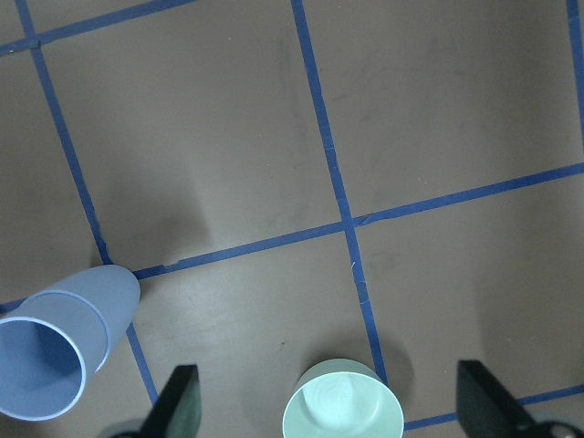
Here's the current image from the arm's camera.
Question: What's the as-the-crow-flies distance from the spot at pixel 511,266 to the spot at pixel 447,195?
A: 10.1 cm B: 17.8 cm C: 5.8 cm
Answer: A

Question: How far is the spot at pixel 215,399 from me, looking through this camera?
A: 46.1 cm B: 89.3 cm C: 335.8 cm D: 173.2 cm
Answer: A

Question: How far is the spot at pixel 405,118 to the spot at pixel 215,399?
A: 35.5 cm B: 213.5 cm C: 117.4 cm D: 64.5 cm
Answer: A

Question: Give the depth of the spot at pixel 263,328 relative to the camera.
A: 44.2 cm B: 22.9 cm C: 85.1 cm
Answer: A

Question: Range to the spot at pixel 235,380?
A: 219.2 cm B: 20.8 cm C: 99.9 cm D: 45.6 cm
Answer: D

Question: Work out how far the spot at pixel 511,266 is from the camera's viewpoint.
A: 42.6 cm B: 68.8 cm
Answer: A

